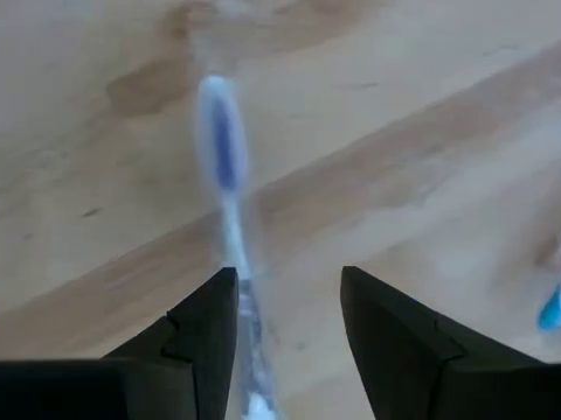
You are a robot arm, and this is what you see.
end effector to the lone wrapped toothbrush at x=224, y=175 axial: 0.018 m
offset from gripper axis to the lone wrapped toothbrush at x=224, y=175: left 0.019 m, up 0.026 m
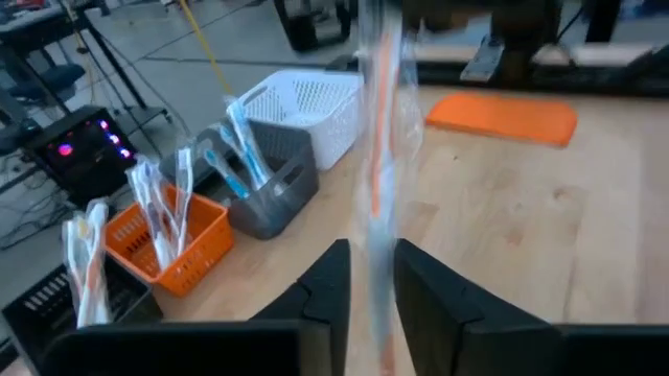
end effector to the orange-handled toothbrush at x=378, y=125 axial: 0.012 m
offset from gripper axis to the orange-handled toothbrush at x=378, y=125: right 0.003 m, up 0.038 m
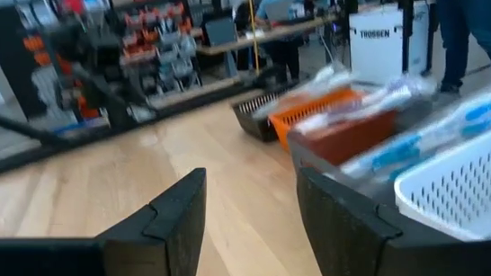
end effector to the white bin at x=460, y=185 axial: 0.119 m
offset from gripper axis to the white bin at x=460, y=185: right 0.194 m, down 0.077 m
